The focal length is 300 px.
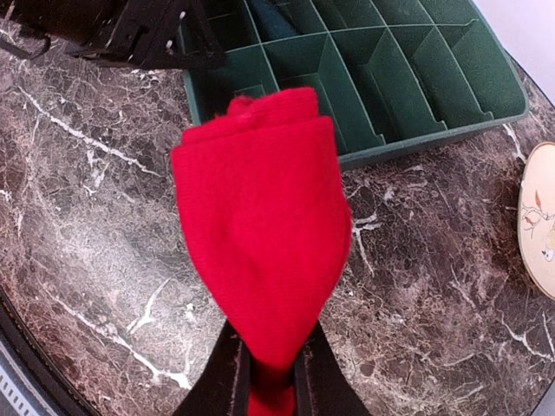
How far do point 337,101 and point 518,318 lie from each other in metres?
0.33

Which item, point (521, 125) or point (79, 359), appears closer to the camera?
point (79, 359)

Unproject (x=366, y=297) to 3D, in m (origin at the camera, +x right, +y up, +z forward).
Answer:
(0.090, -0.082, 0.256)

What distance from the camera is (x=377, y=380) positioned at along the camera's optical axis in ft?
0.80

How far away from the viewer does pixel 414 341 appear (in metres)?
0.25

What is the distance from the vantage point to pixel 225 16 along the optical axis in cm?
28.3

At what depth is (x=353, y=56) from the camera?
0.26 metres

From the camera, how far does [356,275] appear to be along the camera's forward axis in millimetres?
259

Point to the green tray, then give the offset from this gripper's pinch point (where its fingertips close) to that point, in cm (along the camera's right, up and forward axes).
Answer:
[434,139], offset (12.0, 8.1, 11.0)

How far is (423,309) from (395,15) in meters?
0.31

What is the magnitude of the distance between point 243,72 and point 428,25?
18.5 centimetres

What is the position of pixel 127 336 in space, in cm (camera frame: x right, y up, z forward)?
(-13.7, -12.4, 24.8)

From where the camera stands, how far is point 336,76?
236 millimetres

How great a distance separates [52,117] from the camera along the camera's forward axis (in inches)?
11.00

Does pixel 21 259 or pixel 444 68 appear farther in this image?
pixel 21 259

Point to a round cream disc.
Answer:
[539,221]

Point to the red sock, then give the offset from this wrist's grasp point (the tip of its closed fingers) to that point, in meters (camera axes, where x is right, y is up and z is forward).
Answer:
(260, 225), offset (-0.003, 0.027, -0.023)

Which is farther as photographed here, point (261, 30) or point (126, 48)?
point (261, 30)

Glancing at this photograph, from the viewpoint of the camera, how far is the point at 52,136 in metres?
0.28

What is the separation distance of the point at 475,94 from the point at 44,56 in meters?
0.53
